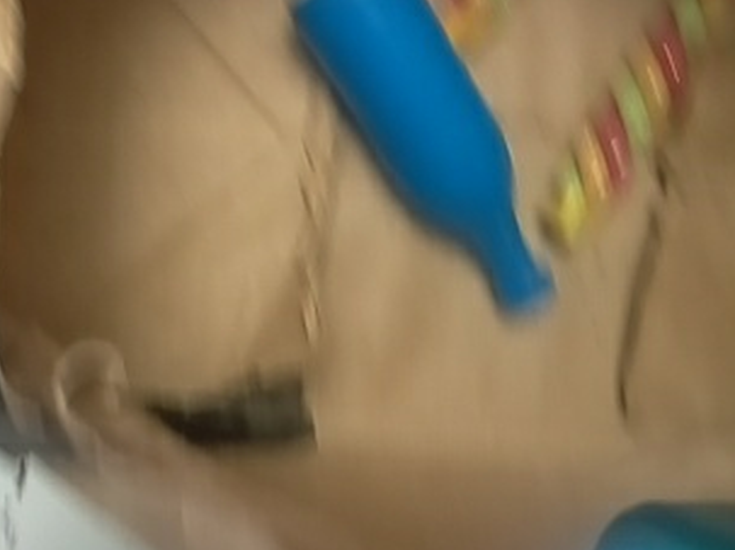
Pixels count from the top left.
Tell me the distance from the viewpoint to the blue bottle at pixel (416, 117). Give it in meters.
0.230
how far apart the spot at (665, 275) and the blue bottle at pixel (416, 117)
Give it in meters.
0.096
distance from camera to the spot at (610, 192)? Give it in meters.
0.258
Is the spot at (719, 64) in excess of 0.1 m from the lens? Reply YES or NO.
YES
Tell me the distance from the camera to the spot at (268, 156). Give it in meters.
0.245
Guess how far the spot at (428, 83) is from the lens. Give it in meters.
0.228
